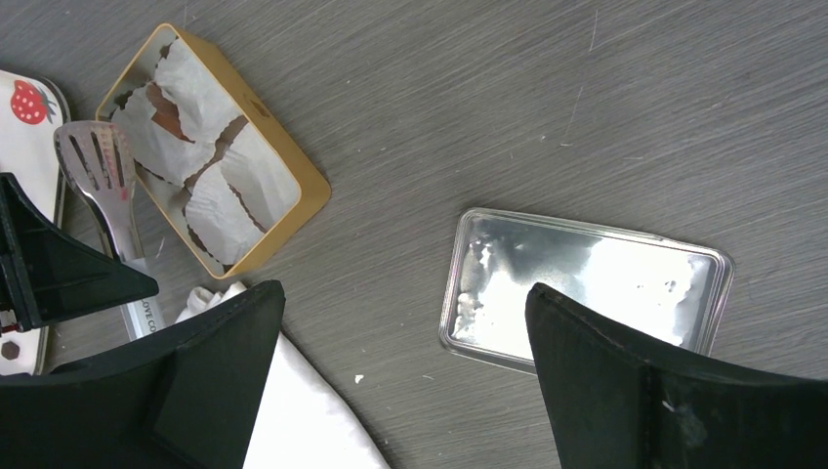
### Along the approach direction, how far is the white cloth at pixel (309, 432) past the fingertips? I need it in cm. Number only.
2.8

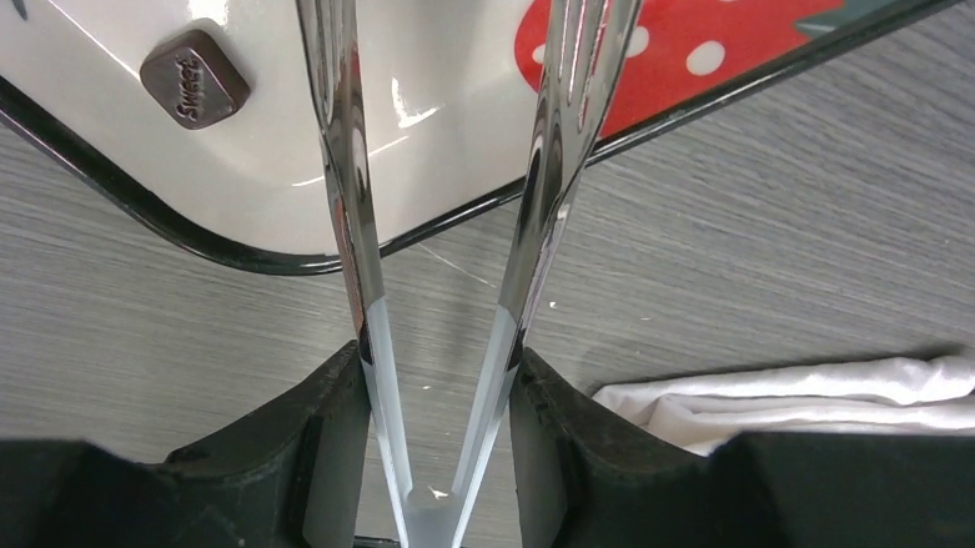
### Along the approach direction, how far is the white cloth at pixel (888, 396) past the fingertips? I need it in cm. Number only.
2.6

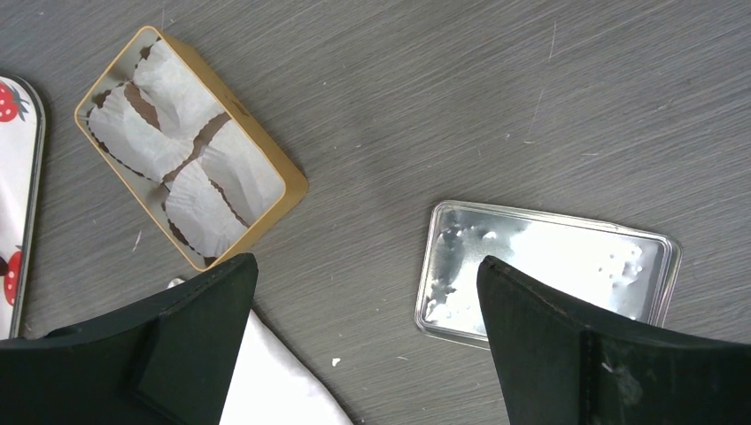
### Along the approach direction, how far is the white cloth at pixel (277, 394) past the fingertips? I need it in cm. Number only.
2.1

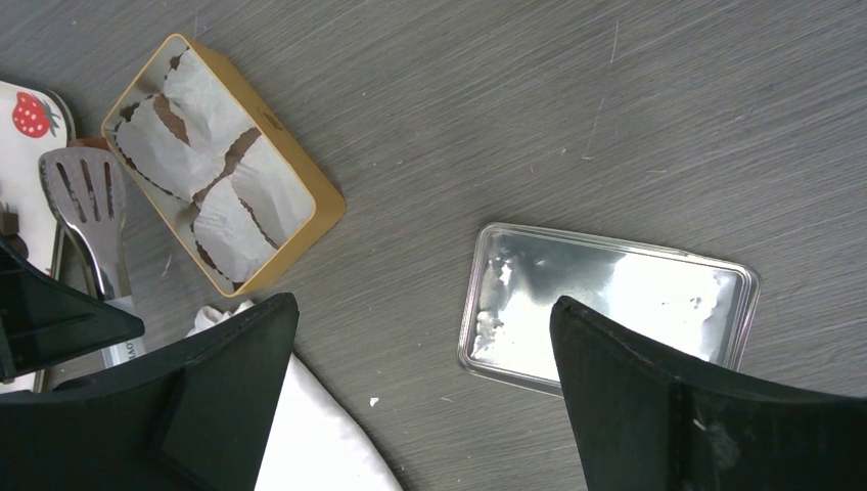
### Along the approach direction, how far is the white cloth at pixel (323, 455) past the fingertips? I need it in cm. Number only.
2.6

